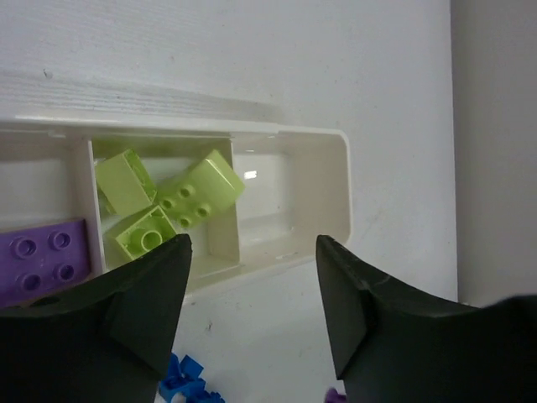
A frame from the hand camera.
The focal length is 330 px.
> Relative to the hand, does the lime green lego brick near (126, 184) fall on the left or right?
left
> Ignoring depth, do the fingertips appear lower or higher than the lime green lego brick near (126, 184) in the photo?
lower
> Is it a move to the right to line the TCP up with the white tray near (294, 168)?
yes
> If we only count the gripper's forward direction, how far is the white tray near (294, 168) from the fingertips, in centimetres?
14.1 centimetres
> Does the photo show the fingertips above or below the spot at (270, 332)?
above
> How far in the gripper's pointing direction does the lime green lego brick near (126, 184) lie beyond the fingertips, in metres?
0.038 metres
